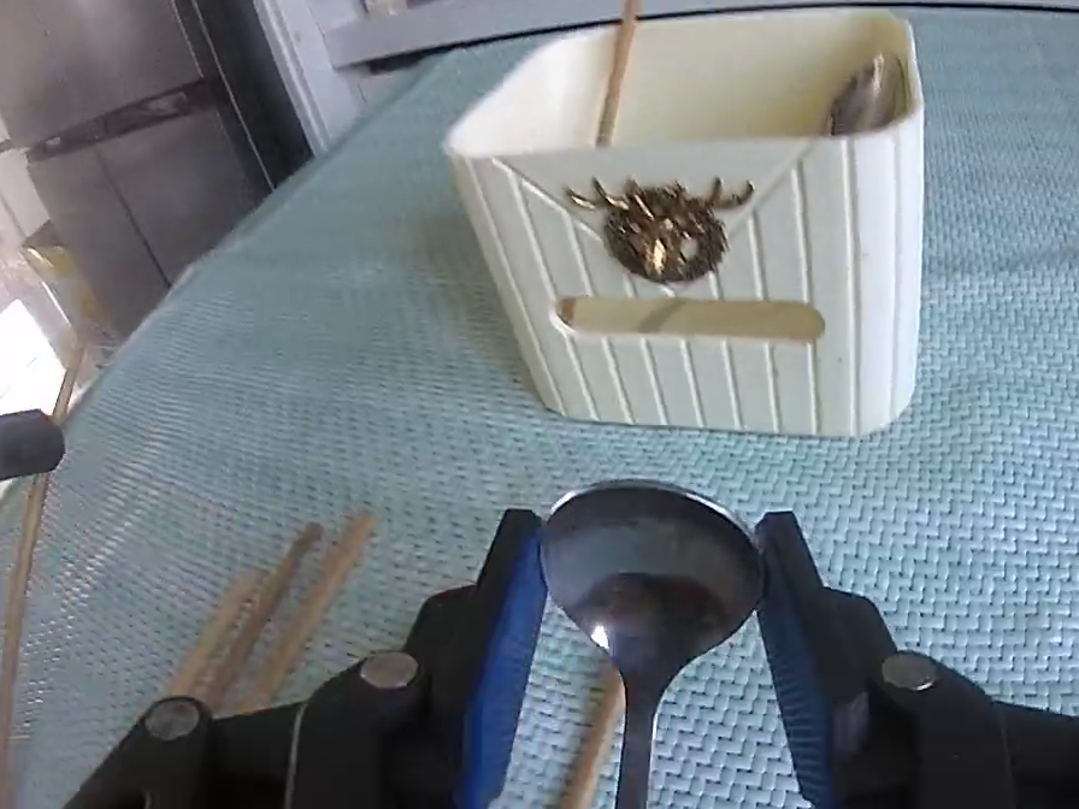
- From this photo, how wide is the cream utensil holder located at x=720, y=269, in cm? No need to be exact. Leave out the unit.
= 15
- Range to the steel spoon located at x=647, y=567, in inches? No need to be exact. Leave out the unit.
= 5
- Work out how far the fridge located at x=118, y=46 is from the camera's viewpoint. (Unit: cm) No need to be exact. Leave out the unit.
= 86
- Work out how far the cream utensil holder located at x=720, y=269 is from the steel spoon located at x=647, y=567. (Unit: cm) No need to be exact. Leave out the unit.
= 13
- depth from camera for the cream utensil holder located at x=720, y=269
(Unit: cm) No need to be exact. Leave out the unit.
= 23
